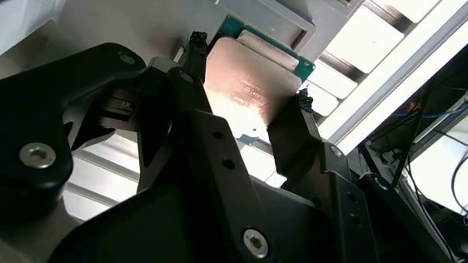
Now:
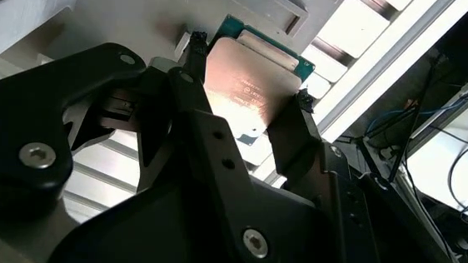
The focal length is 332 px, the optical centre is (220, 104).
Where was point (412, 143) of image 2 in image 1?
[415, 147]
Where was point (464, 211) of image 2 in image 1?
[467, 216]
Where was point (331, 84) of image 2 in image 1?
[339, 100]
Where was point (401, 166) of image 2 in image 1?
[404, 171]
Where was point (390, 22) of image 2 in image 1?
[404, 36]
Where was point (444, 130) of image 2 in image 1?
[447, 134]
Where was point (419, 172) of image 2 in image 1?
[422, 177]
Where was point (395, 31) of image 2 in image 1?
[410, 45]
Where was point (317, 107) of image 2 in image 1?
[326, 123]
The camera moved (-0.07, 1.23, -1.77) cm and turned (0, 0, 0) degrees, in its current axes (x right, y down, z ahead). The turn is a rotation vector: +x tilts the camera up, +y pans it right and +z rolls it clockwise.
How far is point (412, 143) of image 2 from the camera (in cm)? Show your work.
Same point in image 1: (415, 147)
Lens distortion: small
Without the rotation = (415, 147) rotated by (0, 0, 0) degrees = (415, 147)
Disparity in y = 147 - 143 = 4 px, too small to triangulate
Depth by eye ≈ 118.9 cm
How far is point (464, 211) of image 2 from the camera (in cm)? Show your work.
Same point in image 1: (467, 216)
Lens distortion: small
Without the rotation = (467, 216) rotated by (0, 0, 0) degrees = (467, 216)
Disparity in y = 216 - 211 = 5 px, too small to triangulate
Depth by eye ≈ 139.6 cm
